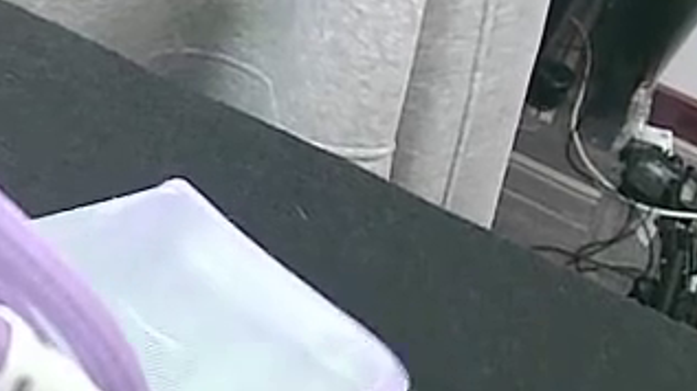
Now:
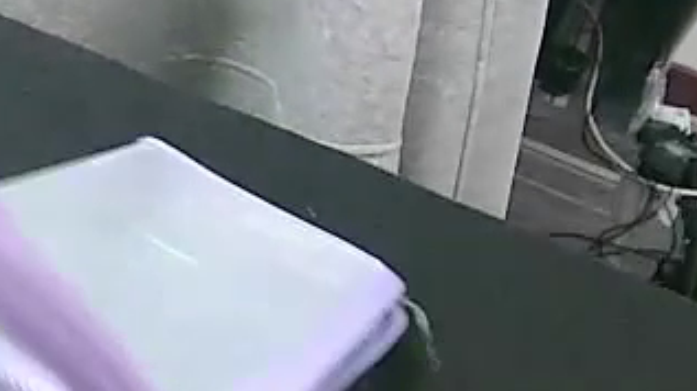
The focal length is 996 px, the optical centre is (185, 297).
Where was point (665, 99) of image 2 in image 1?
[649, 120]
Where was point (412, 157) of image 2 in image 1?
[404, 162]
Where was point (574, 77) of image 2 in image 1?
[561, 93]
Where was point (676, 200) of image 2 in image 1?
[654, 220]
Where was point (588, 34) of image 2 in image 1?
[576, 50]
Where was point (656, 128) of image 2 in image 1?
[639, 148]
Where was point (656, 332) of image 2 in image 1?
[641, 352]
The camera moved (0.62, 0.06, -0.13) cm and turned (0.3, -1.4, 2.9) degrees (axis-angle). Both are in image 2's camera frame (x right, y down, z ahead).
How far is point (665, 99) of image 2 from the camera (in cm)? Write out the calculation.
Match in image 1: (649, 120)
Lens distortion: small
With the camera's turn undone = (649, 120) rotated by (-0.3, 1.4, -2.9) degrees = (669, 99)
Disparity in x = 669 - 665 = 4 px, too small to triangulate
Depth ≈ 156.0 cm
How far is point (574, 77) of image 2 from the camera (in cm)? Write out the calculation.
Match in image 1: (561, 93)
Lens distortion: small
With the camera's turn undone = (561, 93) rotated by (-0.3, 1.4, -2.9) degrees = (578, 77)
Disparity in x = 578 - 574 = 4 px, too small to triangulate
Depth ≈ 152.1 cm
